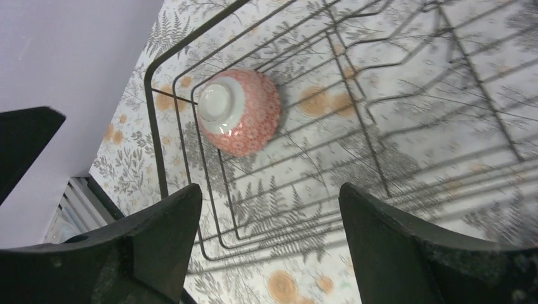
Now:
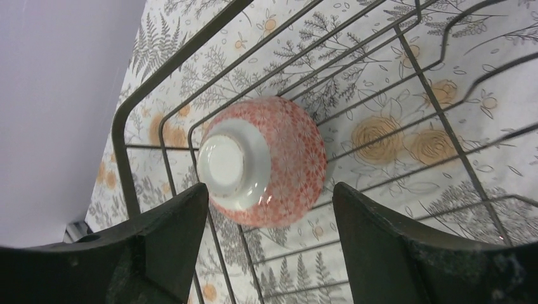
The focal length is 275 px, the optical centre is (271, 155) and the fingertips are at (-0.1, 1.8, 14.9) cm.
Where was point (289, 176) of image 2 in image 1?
[255, 111]
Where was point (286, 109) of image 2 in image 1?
[258, 75]
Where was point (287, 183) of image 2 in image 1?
[253, 116]
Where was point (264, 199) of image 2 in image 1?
[238, 124]
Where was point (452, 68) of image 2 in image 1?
[357, 58]
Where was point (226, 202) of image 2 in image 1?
[213, 127]
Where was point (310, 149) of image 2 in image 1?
[270, 99]
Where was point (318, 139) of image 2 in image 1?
[276, 95]
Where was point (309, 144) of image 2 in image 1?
[269, 96]
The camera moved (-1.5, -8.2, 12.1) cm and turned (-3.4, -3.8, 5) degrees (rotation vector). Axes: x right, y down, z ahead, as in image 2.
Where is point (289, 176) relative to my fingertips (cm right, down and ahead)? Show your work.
Match in image 1: (255, 111)
Lens distortion: small
Without the rotation = (255, 111) rotated by (3.4, 3.8, -5) degrees = (269, 95)
Shift in y = 95 − 176 = -81 px
Pixels from centre = 95 − 155 = -60 px
Depth = (focal length × move down − pixels from centre × move ahead) ÷ shift = (275 × (-8.2) − (-60) × 12.1) ÷ (-81) = (-2255 − (-726)) ÷ (-81) = -1529 ÷ (-81) = 18.9 cm
Right of the camera = (x − centre x) × depth ÷ focal length = (289 − 271) × 18.9 ÷ 275 = 1.2 cm
Down from the camera = (y − centre y) × depth ÷ focal length = (176 − 155) × 18.9 ÷ 275 = 1.4 cm
From the fingertips = (right, down, depth) − fingertips = (1.2, 1.4, 18.9) − (-0.1, 1.8, 14.9) = (1.3, -0.4, 4.0) cm
Would closing now pinch that exact spot? no
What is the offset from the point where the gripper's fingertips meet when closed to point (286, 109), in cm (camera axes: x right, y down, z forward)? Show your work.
Match in image 1: (258, 75)
Lens distortion: small
Without the rotation = (258, 75) rotated by (3.4, 3.8, -5) degrees = (268, 58)
Shift in y = 58 − 109 = -51 px
Pixels from centre = 58 − 155 = -97 px
Depth = (focal length × move down − pixels from centre × move ahead) ÷ shift = (275 × (-8.2) − (-97) × 12.1) ÷ (-51) = (-2255 − (-1173.7)) ÷ (-51) = -1081.3 ÷ (-51) = 21.2 cm
Right of the camera = (x − centre x) × depth ÷ focal length = (286 − 271) × 21.2 ÷ 275 = 1.2 cm
Down from the camera = (y − centre y) × depth ÷ focal length = (109 − 155) × 21.2 ÷ 275 = -3.5 cm
From the fingertips = (right, down, depth) − fingertips = (1.2, -3.5, 21.2) − (-0.1, 1.8, 14.9) = (1.3, -5.3, 6.3) cm
Would closing now pinch that exact spot? no
